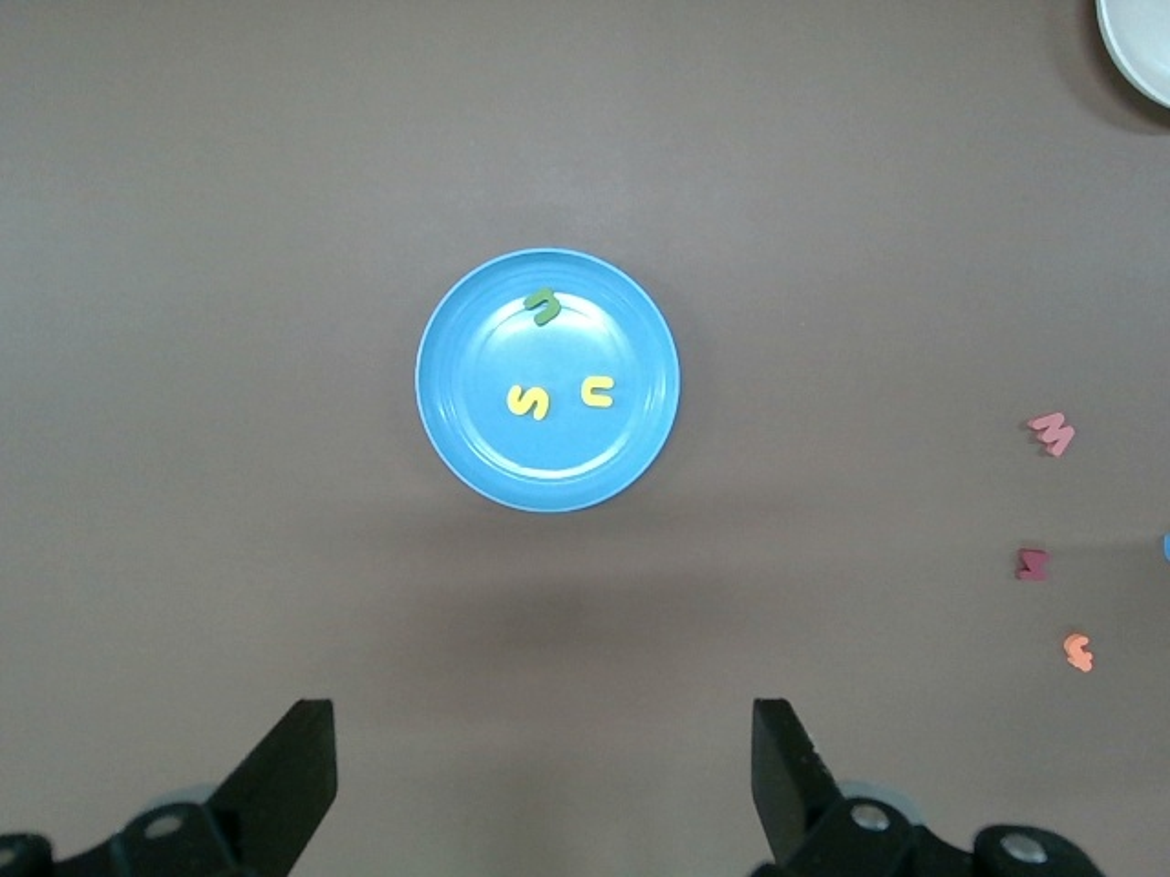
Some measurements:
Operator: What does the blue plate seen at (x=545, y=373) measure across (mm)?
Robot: about 198 mm
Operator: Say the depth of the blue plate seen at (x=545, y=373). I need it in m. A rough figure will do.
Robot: about 0.55 m
